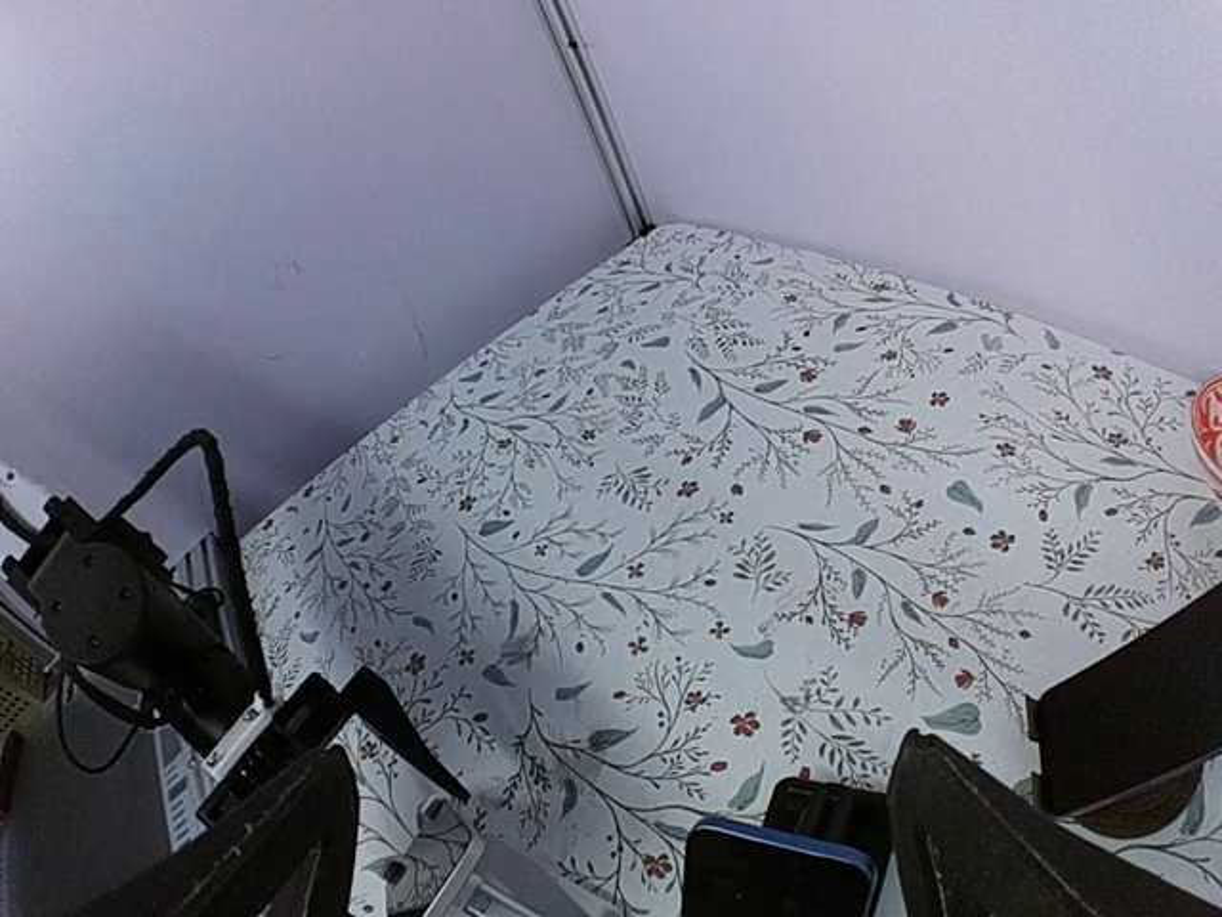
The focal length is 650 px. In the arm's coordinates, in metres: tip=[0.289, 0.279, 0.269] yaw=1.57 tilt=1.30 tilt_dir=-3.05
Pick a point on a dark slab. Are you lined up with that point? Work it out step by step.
Dark slab: at (1127, 728)
Spot straight below the gripper: (765, 905)
Offset right in the picture: about 0.170 m
Offset up in the picture: about 0.038 m
Picture right, in the arm's axes = (cos(yaw), sin(yaw)) = (cos(1.57), sin(1.57)) = (0.001, 1.000)
Picture up, in the arm's axes = (-sin(yaw), cos(yaw)) = (-1.000, 0.001)
Move = offset right * picture right + offset up * picture up = 0.170 * (0.001, 1.000) + 0.038 * (-1.000, 0.001) = (-0.038, 0.170) m
Target = tip + move = (0.289, 0.279) + (-0.038, 0.170) = (0.251, 0.449) m
Distance to move = sqrt((-0.038)^2 + 0.170^2) = 0.174 m
Lined up (within 0.02 m)? 0.174 >= 0.02, so no
